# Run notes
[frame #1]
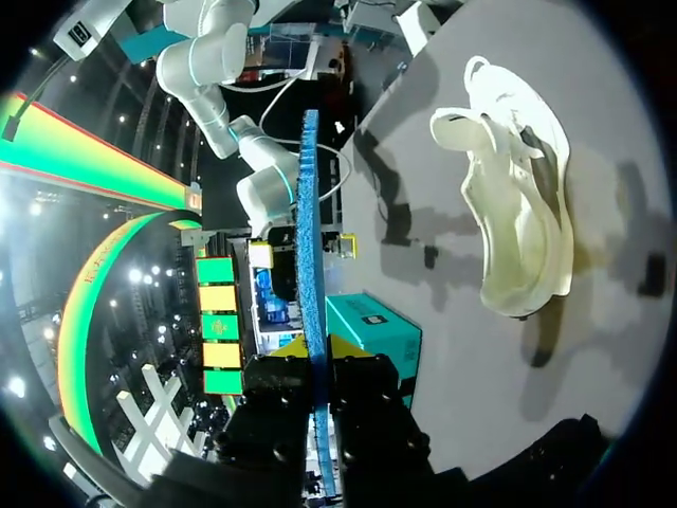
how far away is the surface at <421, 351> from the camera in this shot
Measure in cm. 43.7
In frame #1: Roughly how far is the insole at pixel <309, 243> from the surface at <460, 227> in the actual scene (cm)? 32.6
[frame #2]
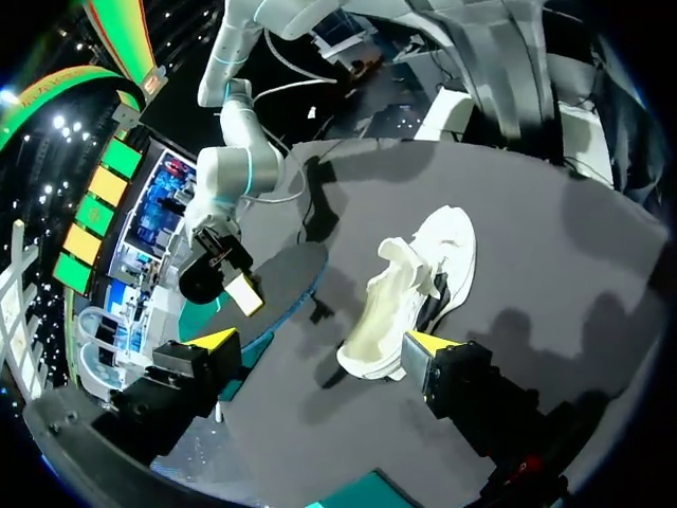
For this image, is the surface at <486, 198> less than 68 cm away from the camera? Yes
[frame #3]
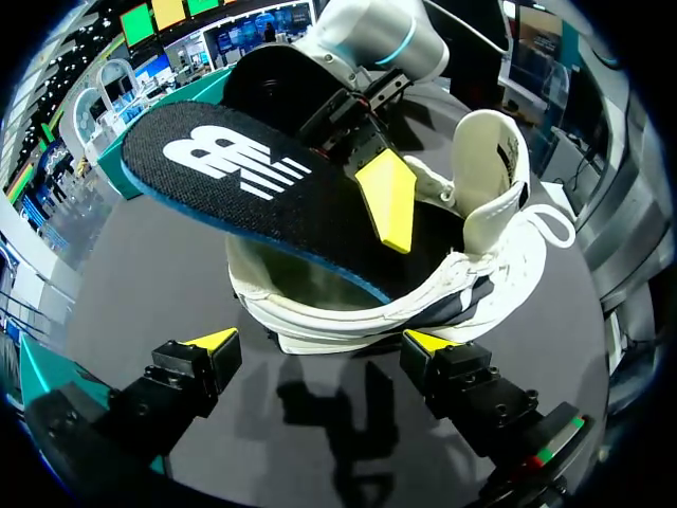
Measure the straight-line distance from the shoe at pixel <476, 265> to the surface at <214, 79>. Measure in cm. 74.5
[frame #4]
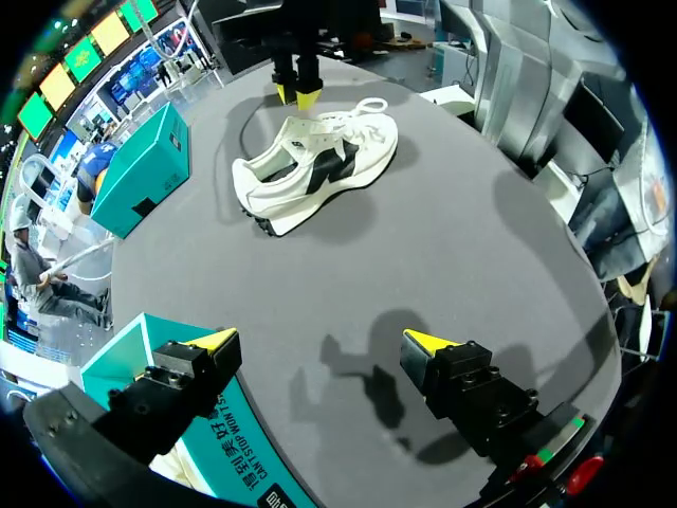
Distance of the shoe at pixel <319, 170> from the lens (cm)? 28.6
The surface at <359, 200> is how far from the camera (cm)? 33.7
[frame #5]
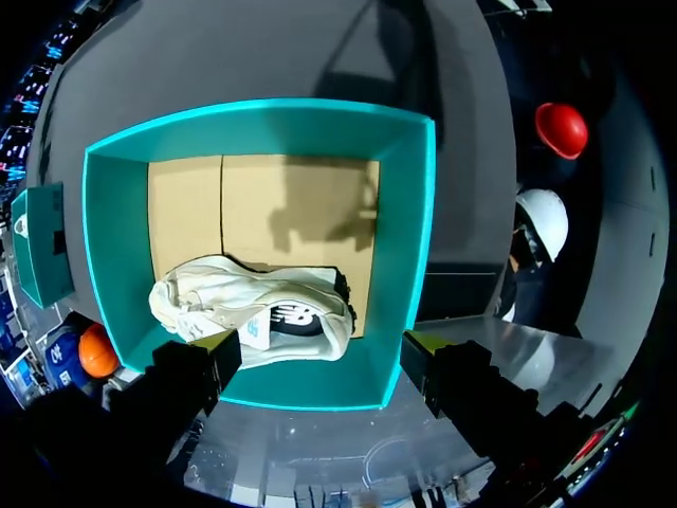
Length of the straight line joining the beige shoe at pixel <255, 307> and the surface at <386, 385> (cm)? 16.4
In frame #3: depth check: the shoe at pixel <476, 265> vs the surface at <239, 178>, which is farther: shoe at pixel <476, 265>
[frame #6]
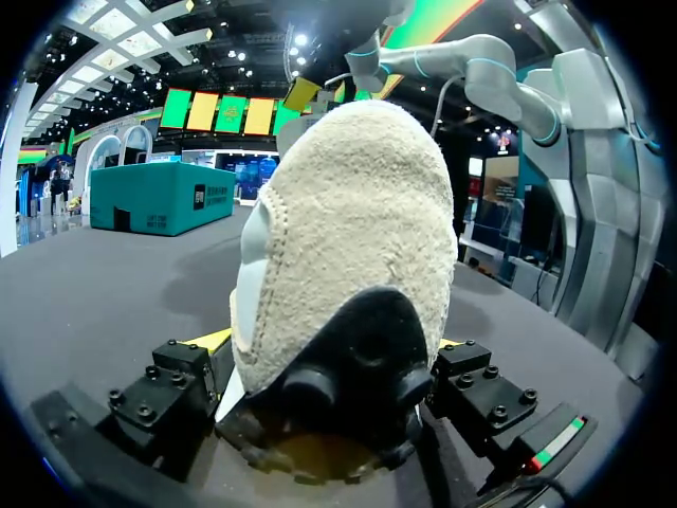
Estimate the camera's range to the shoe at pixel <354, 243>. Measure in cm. 5.4
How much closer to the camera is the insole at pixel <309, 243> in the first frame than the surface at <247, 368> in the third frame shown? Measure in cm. 9.1
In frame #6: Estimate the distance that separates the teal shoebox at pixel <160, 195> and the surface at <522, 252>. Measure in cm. 235.8
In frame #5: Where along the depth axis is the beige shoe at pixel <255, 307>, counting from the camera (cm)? 21.2
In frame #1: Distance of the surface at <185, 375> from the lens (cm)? 509.0
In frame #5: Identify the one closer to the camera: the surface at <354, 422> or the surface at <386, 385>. surface at <386, 385>
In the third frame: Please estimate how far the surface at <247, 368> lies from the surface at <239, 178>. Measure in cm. 17.9
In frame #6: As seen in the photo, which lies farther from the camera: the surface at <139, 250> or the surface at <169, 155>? surface at <169, 155>
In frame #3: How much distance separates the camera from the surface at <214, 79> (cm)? 44.5
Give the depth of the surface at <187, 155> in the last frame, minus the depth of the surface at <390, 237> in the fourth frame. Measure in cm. 455.6
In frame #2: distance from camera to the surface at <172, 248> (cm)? 521.1
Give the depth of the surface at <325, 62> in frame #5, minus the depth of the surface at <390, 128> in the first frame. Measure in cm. -26.6
